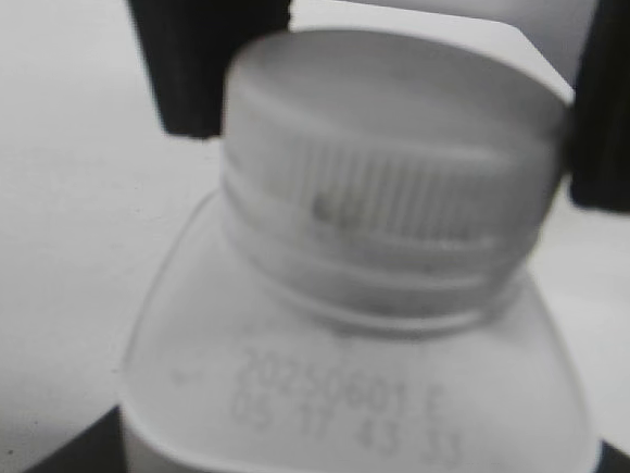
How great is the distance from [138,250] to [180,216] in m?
0.029

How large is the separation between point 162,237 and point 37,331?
6.4cm

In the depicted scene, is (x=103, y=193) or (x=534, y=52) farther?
(x=534, y=52)

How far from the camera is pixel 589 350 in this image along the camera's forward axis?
214 millimetres

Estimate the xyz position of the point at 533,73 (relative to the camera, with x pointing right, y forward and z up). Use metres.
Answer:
(0.193, 0.469, 0.144)

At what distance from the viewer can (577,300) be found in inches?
9.30

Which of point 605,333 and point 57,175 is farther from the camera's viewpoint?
point 57,175

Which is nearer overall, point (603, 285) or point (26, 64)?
point (603, 285)

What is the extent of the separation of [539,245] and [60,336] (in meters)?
0.209

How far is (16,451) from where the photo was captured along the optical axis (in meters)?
0.156

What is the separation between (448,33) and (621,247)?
1.123 feet

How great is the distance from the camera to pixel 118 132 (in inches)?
12.00

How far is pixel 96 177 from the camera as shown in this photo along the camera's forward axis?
0.267 metres

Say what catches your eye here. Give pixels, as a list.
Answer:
- date-stamped shoulder (350,397)
- cap (393,179)

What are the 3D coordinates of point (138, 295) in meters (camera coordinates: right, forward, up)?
(-0.068, 0.208, -0.023)

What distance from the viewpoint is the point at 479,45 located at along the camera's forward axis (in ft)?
1.697

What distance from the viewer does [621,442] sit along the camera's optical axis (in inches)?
7.21

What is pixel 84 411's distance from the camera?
0.553ft
